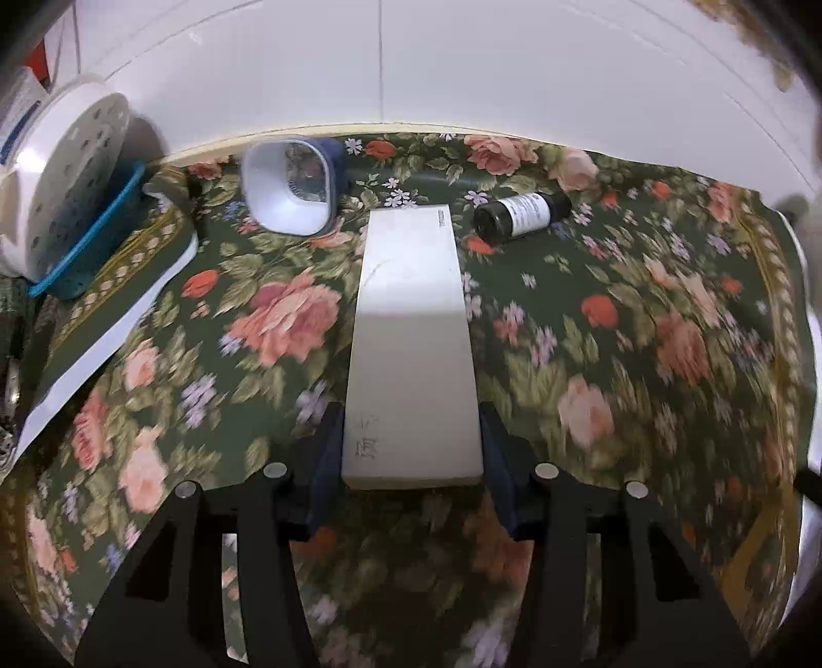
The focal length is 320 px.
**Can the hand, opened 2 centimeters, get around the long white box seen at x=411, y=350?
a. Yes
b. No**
b

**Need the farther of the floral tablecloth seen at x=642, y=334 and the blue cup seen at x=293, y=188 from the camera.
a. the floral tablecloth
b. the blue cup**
b

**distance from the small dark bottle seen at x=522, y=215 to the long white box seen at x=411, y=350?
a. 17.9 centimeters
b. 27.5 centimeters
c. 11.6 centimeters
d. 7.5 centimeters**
c

